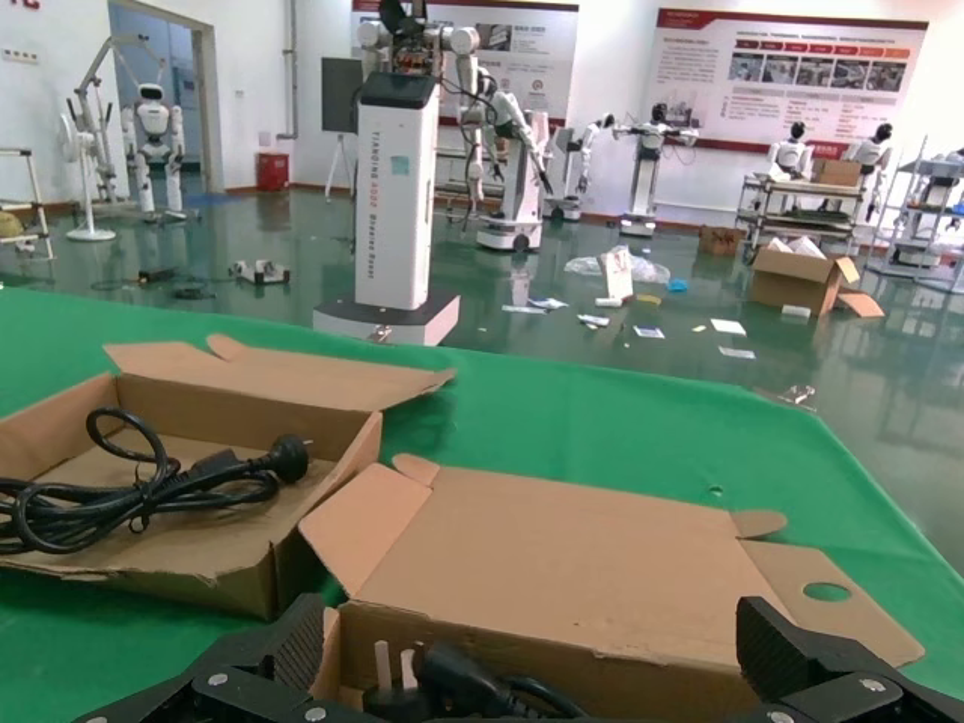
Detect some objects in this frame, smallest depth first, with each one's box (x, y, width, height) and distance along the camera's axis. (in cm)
- brown cardboard box: [0, 336, 453, 282]; 31.7 cm
- brown cardboard box: [300, 455, 623, 268]; 32.9 cm
- black power cable: [0, 407, 309, 147]; 35.2 cm
- white mobile robot: [313, 0, 171, 345]; 234.4 cm
- metal cart: [0, 148, 54, 113]; 372.6 cm
- brown cardboard box: [750, 249, 109, 67]; 445.4 cm
- white standing fan: [59, 114, 57, 127]; 456.2 cm
- clear plastic bag: [565, 255, 105, 30]; 490.6 cm
- white humanoid robot: [120, 83, 67, 140]; 501.5 cm
- white humanoid robot: [462, 69, 89, 183]; 527.7 cm
- white humanoid robot: [842, 124, 51, 100]; 551.8 cm
- brown cardboard box: [812, 158, 50, 29]; 569.6 cm
- white humanoid robot: [753, 122, 60, 90]; 584.0 cm
- wall poster: [646, 9, 282, 149]; 606.1 cm
- brown cardboard box: [699, 226, 48, 30]; 622.2 cm
- white humanoid robot: [613, 102, 86, 134]; 630.8 cm
- wall poster: [352, 0, 226, 125]; 642.3 cm
- red box: [256, 152, 33, 39]; 674.4 cm
- white humanoid robot: [547, 114, 68, 109]; 678.0 cm

